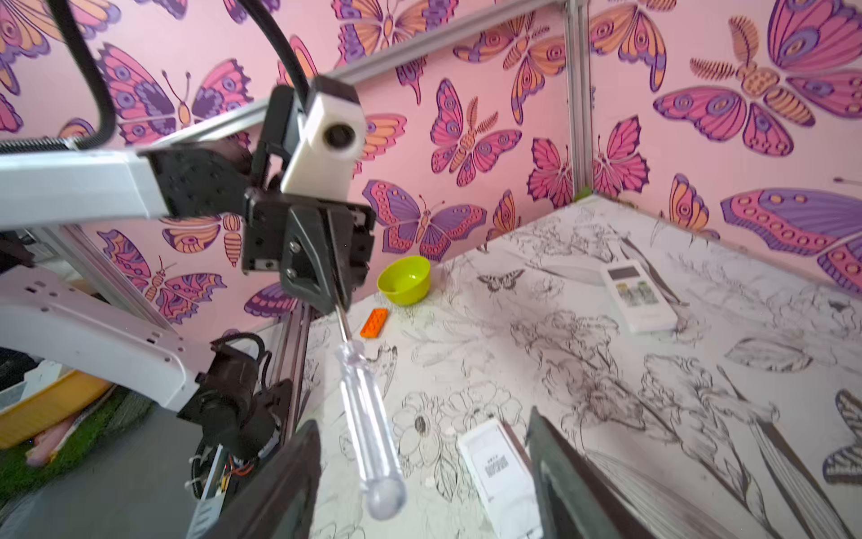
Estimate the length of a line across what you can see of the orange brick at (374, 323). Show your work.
Real size ≈ 6.3 cm
Edge pixels: (367, 338), (382, 308)
Size in pixels = √((382 − 367)² + (338 − 308)²) = 34 px
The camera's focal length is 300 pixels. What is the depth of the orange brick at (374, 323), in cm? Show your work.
Distance from the camera = focal length × real size / size in pixels = 300 × 6.3 / 34 = 55.6 cm
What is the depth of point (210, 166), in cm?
25.8
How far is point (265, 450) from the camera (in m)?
0.423
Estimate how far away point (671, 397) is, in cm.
32.8
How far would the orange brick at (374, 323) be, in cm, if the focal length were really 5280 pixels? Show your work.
Distance from the camera = focal length × real size / size in pixels = 5280 × 6.3 / 34 = 978.4 cm
